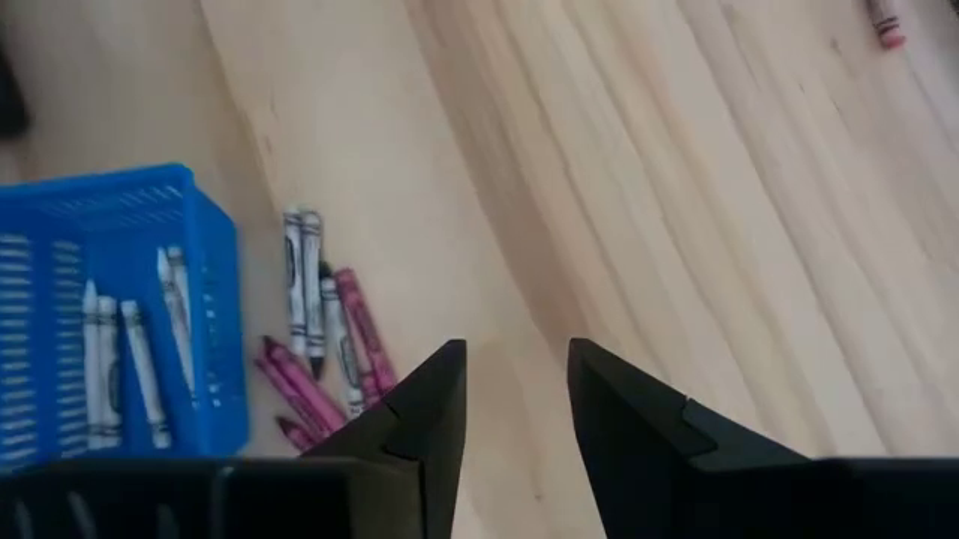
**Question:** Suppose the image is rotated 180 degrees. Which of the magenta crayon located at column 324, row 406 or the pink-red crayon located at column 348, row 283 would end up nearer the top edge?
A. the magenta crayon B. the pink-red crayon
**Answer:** A

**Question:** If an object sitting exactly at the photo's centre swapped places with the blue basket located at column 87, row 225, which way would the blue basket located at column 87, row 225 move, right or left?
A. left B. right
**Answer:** B

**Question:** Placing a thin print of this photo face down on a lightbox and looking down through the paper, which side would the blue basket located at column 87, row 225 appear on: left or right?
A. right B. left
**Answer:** A

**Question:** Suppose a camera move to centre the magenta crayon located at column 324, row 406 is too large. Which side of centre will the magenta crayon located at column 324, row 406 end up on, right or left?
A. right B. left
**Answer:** A

